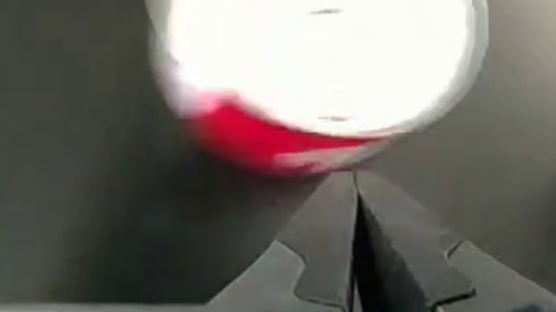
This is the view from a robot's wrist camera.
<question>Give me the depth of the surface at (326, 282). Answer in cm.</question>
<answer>6.4</answer>
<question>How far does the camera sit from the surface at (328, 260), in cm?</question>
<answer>6.9</answer>
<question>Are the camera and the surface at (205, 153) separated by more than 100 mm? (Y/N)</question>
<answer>Y</answer>
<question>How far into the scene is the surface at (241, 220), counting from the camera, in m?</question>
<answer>0.149</answer>
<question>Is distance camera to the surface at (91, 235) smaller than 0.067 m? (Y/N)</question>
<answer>N</answer>
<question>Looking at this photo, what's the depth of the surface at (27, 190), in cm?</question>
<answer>13.5</answer>
